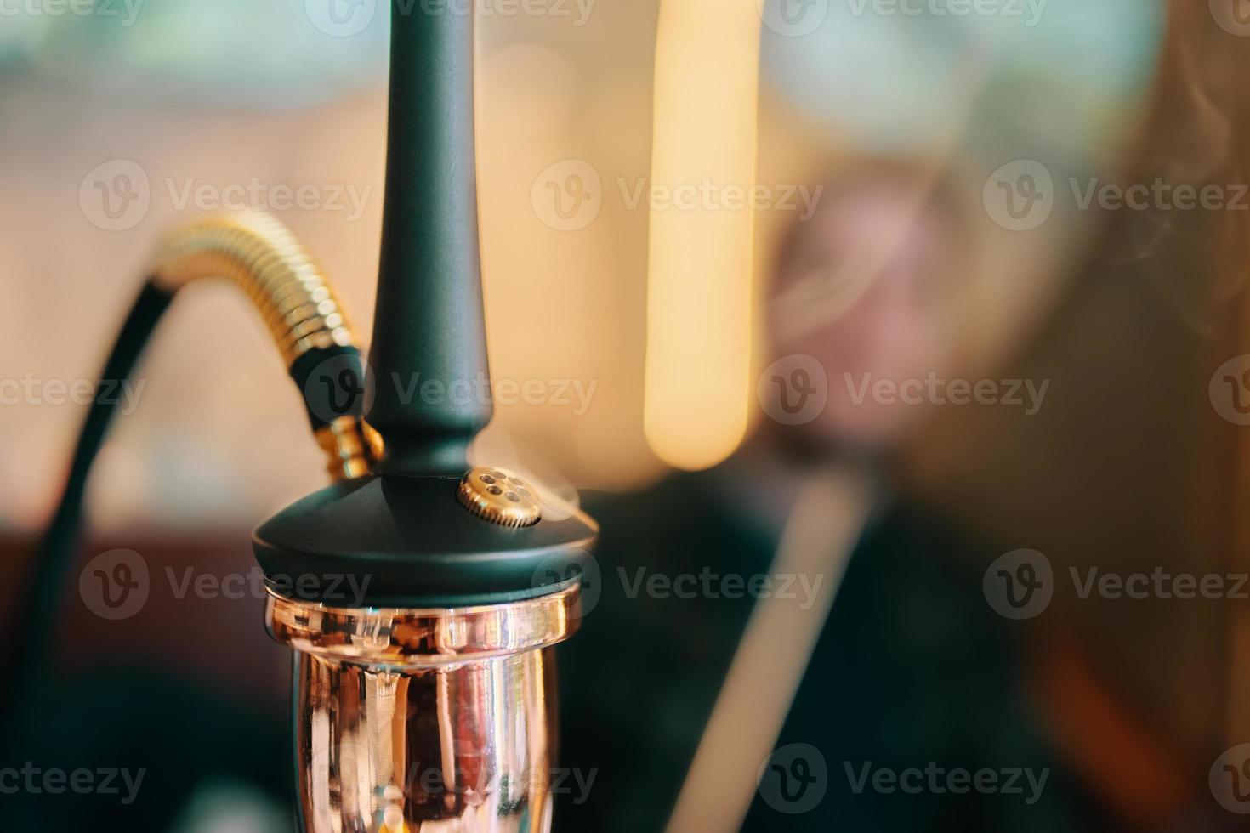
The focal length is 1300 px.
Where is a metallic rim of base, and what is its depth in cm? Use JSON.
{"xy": [425, 630], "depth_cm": 22.4}
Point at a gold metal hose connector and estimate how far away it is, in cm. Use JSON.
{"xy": [276, 303], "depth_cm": 26.6}
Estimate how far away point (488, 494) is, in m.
0.230
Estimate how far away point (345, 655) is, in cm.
23.1
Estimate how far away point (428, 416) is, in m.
0.236
